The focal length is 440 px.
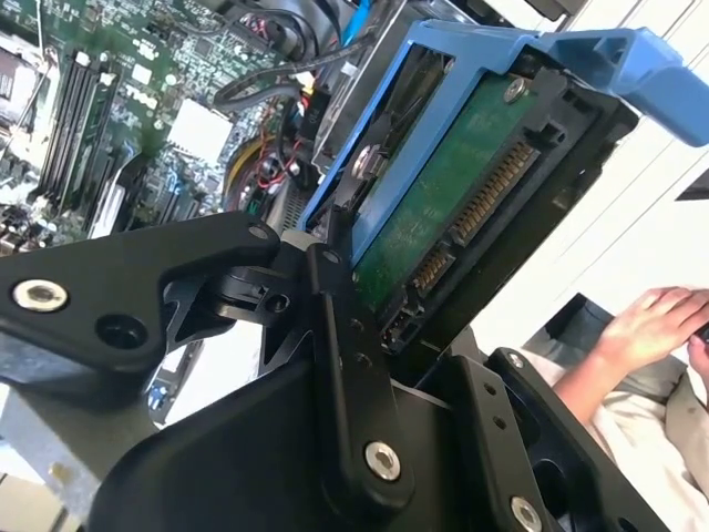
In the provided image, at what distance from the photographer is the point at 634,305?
0.658 metres

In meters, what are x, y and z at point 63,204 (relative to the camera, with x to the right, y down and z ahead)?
(-0.272, -0.056, 0.408)

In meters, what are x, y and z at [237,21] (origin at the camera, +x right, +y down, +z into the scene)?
(-0.091, -0.191, 0.343)

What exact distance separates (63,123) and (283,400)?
16.10 inches

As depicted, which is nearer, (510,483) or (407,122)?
(510,483)

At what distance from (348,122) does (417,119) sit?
130 mm

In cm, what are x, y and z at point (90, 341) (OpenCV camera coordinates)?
(-3.8, 1.1, 6.3)

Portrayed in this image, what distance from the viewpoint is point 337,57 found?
0.857ft

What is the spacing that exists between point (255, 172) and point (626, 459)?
723 millimetres

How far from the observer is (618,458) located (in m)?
0.686

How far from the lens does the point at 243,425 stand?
6.8cm

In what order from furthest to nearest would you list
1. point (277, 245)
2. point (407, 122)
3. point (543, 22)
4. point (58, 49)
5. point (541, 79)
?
1. point (58, 49)
2. point (543, 22)
3. point (407, 122)
4. point (277, 245)
5. point (541, 79)

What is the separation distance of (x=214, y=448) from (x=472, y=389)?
0.181 ft

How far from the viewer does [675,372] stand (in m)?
0.815

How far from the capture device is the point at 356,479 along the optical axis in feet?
0.199

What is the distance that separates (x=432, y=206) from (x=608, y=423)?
782mm

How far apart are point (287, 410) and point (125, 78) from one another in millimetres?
390

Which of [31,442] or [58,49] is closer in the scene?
[31,442]

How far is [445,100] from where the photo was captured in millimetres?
119

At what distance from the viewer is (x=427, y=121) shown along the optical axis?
0.126 m

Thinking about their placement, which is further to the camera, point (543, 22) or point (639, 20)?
point (639, 20)

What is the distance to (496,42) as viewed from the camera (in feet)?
0.346

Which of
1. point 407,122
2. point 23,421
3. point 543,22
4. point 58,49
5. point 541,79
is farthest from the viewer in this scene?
point 58,49
